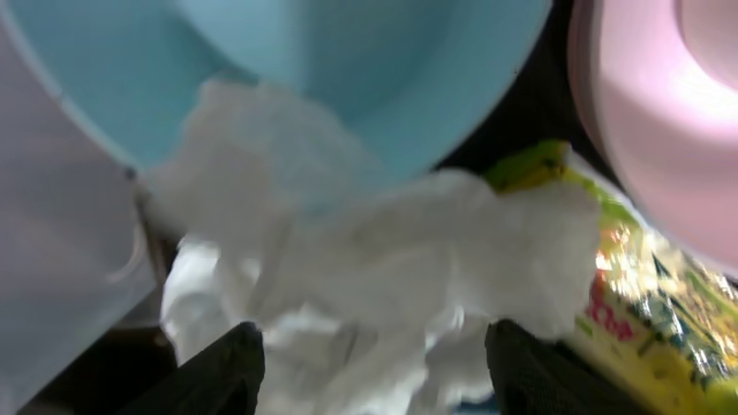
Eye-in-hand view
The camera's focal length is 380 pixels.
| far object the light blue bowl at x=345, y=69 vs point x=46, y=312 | point x=46, y=312 |
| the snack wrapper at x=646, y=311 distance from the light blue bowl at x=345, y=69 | 5.2 in |
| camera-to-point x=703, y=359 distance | 5.2 in |
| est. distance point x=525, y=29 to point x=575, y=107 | 2.1 in |
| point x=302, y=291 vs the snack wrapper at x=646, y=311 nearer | point x=302, y=291 |
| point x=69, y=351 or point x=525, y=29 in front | point x=525, y=29 |
